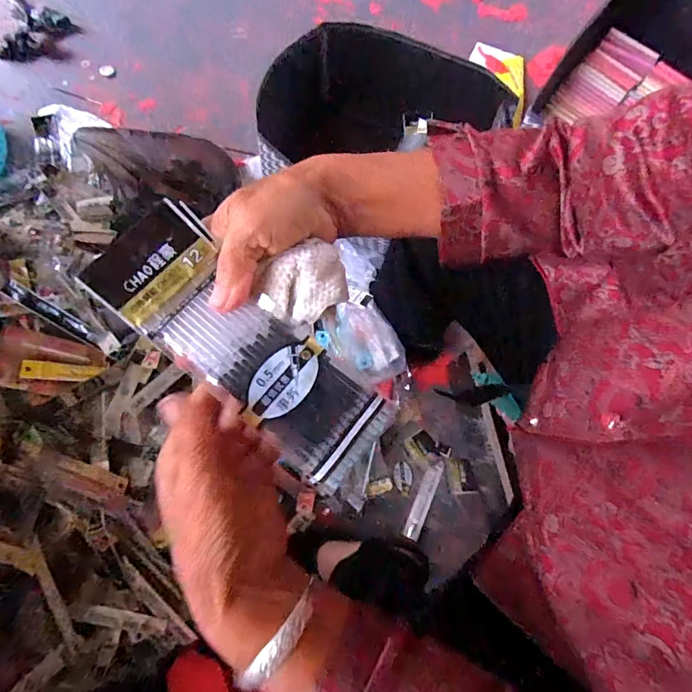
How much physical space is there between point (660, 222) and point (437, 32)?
3.371 ft

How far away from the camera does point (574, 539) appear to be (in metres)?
0.23

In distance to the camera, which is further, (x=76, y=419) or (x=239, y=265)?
(x=76, y=419)

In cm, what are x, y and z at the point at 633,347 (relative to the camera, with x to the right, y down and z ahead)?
(14.9, 0.0, 21.1)

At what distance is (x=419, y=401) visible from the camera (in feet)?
2.40

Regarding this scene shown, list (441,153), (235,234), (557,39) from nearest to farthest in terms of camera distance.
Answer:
1. (235,234)
2. (441,153)
3. (557,39)

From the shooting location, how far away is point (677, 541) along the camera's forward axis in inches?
6.80

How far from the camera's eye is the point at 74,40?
958 millimetres

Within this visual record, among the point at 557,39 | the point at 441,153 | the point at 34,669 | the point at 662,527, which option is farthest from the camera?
the point at 557,39

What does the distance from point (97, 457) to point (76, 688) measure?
0.34m

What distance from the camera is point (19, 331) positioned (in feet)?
2.09

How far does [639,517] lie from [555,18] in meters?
1.24

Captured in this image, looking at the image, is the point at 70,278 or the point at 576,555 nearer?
the point at 576,555

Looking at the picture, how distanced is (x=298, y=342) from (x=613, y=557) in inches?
7.76

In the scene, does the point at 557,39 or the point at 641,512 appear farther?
the point at 557,39

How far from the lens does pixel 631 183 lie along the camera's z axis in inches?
9.01

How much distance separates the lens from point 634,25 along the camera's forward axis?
795 mm

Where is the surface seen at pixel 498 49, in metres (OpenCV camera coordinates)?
(0.356, -0.690, 0.932)

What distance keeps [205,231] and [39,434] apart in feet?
1.95

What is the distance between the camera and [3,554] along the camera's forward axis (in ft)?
2.10

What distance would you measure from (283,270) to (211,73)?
3.082ft

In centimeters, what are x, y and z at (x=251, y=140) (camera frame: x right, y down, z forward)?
(-22.5, -49.0, 97.4)

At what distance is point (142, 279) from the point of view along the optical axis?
23.5cm
